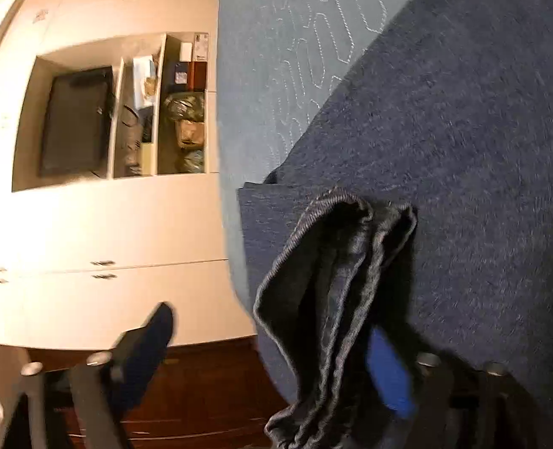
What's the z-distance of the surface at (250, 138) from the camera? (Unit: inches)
About 18 inches
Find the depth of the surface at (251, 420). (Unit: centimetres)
About 175 centimetres
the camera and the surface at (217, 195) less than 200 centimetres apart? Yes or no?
Yes
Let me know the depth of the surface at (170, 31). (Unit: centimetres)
About 142 centimetres
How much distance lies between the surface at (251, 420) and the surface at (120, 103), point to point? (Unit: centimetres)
About 276 centimetres
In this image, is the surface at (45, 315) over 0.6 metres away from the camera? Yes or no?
Yes
